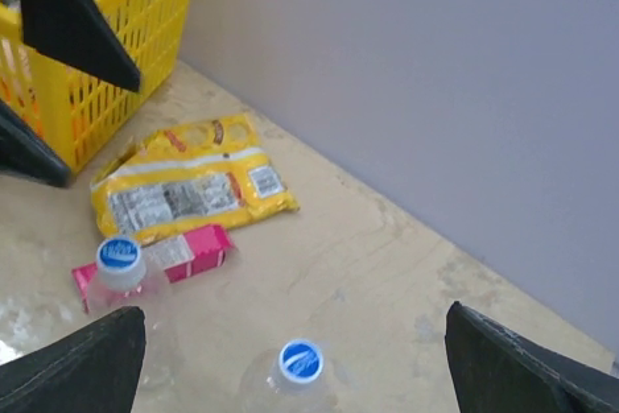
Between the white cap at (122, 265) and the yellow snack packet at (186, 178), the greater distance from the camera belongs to the yellow snack packet.
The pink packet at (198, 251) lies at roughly 22 inches from the camera.
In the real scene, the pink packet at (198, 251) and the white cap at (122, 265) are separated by 9 inches, point to point.
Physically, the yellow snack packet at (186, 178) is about 9 inches in length.
